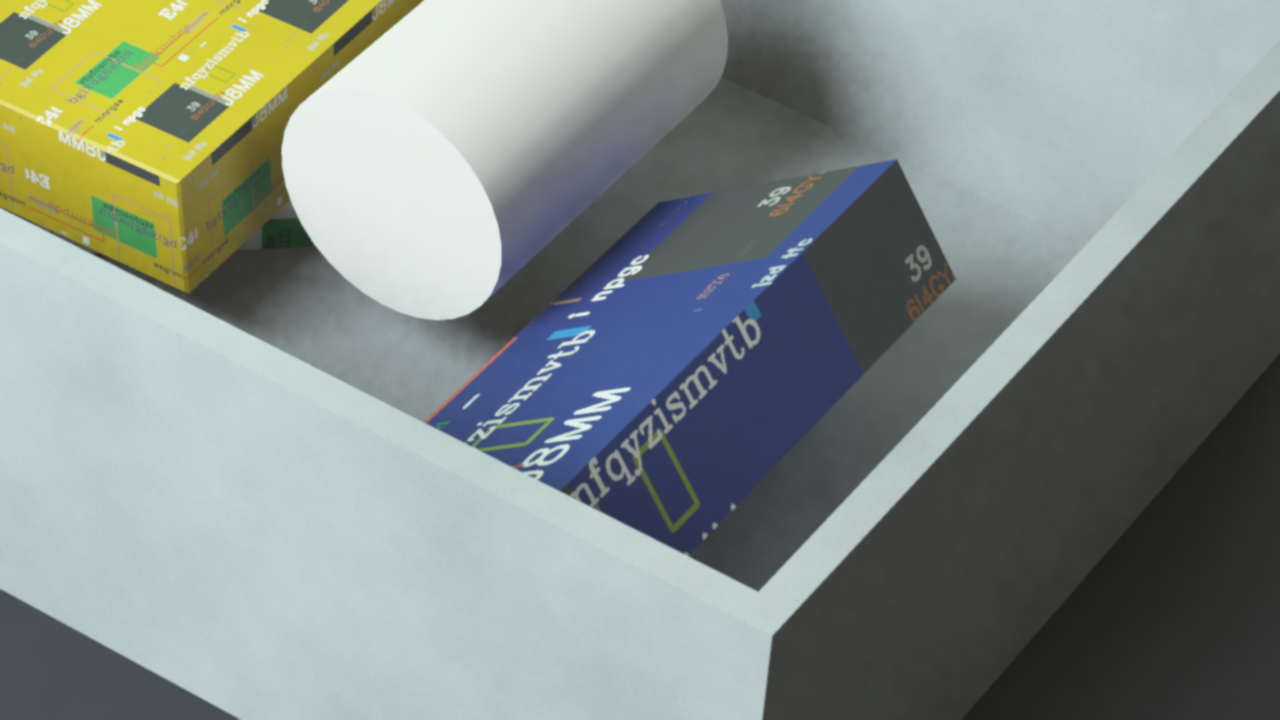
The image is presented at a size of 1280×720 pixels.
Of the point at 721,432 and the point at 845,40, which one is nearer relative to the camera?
the point at 721,432

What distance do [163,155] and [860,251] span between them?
0.609 ft

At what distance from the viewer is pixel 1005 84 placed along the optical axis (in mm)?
1341

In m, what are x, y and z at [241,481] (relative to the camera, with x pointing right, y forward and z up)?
(-0.096, 1.148, -0.029)

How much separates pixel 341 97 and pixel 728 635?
23.3cm

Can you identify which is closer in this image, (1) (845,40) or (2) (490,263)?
(2) (490,263)

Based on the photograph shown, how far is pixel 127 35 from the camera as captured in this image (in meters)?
1.29

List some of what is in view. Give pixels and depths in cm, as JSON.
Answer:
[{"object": "mug", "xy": [488, 136], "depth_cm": 123.6}]

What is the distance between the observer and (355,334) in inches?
51.52

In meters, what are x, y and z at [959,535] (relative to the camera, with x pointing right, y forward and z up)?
(0.077, 1.154, -0.042)

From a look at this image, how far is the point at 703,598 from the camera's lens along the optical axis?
1.07 m

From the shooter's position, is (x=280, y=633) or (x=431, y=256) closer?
(x=280, y=633)

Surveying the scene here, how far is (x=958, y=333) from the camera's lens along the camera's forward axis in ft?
4.35

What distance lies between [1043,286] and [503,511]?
0.951ft

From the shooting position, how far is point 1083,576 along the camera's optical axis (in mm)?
1259

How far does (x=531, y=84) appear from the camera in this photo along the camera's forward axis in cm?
125.0

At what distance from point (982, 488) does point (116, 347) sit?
0.21 metres

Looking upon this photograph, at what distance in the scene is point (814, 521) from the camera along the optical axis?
4.152 ft
